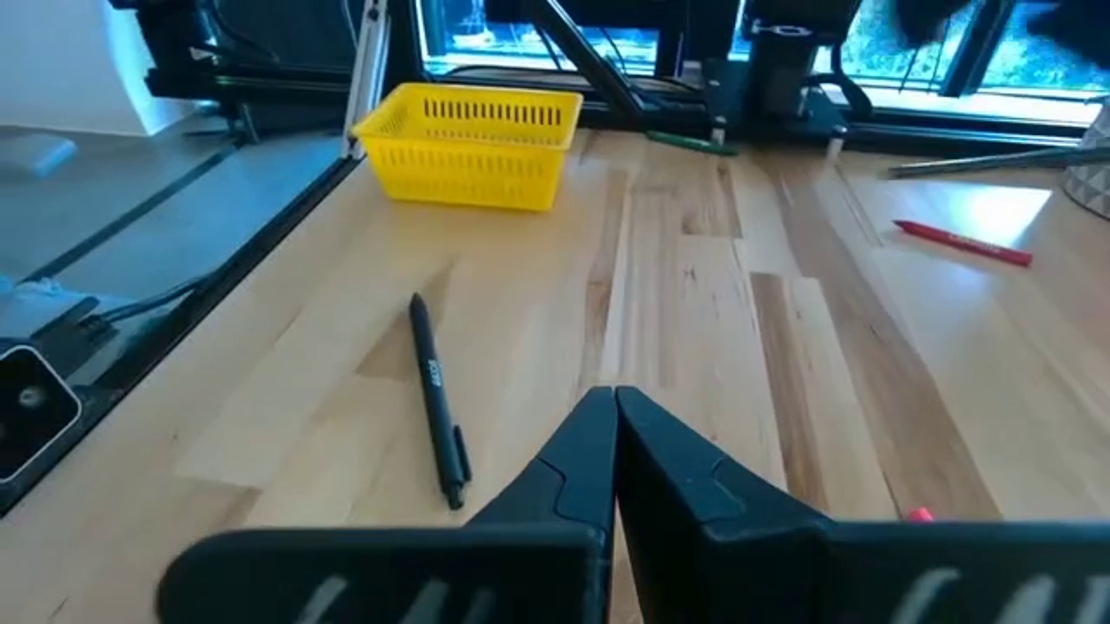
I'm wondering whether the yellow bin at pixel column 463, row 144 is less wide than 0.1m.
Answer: no
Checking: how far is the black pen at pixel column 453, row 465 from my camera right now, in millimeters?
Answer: 238mm
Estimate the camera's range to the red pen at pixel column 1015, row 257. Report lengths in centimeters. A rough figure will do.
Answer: 38cm
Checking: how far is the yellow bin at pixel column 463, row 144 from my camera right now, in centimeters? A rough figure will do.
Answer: 38cm
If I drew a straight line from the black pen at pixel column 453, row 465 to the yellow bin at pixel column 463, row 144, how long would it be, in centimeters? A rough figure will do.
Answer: 23cm
